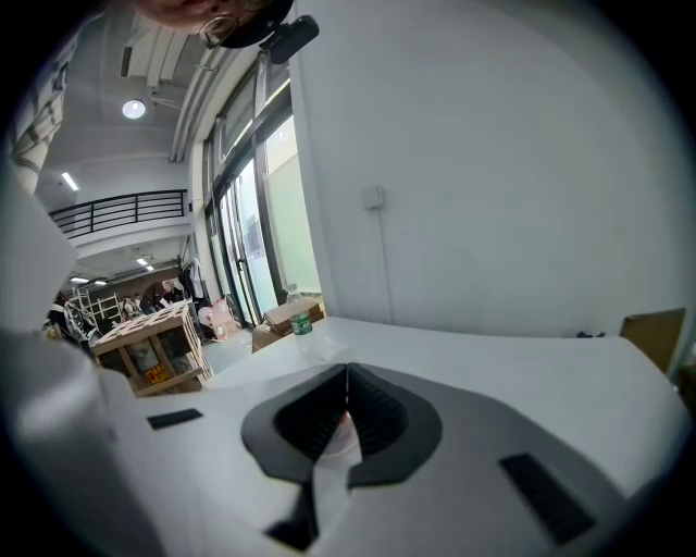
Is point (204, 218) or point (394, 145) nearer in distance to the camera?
point (394, 145)

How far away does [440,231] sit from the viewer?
508 millimetres

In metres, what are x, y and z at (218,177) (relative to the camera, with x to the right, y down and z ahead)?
(-2.066, -1.613, 1.919)

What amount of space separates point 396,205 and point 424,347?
50.2 centimetres

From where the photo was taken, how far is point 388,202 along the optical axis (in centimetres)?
58.7

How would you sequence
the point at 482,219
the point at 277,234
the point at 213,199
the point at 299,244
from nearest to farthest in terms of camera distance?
the point at 482,219, the point at 299,244, the point at 277,234, the point at 213,199

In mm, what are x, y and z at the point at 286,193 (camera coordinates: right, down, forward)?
(-576, -800, 1347)

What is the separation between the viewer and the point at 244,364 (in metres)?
0.475

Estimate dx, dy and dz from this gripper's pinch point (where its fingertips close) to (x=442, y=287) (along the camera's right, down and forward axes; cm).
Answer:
(34.2, -2.6, 43.9)

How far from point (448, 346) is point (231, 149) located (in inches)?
115.08

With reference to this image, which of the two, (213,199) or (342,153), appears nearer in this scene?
(342,153)

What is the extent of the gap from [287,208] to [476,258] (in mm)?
1473

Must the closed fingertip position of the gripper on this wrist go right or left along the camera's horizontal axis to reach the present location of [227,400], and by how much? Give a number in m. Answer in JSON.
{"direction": "left", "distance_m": 0.313}

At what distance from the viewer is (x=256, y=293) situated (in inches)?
82.08

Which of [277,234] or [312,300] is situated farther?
[277,234]

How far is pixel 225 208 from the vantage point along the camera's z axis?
210.6 centimetres

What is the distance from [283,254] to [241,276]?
104.8cm

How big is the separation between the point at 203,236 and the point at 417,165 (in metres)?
4.135

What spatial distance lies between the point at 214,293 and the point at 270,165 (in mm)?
3030

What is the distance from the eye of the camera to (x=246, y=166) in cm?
161.2

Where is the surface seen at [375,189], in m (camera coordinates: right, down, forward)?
(0.104, -0.357, 0.595)

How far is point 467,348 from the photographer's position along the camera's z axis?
14.87 inches

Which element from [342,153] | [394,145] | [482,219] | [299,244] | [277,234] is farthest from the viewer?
[277,234]

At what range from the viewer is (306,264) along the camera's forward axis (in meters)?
1.405

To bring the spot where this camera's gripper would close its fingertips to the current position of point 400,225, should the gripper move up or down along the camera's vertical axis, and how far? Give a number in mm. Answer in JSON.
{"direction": "up", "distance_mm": 258}

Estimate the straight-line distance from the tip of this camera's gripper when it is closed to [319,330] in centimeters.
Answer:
61.9

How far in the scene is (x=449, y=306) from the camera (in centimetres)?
54.1
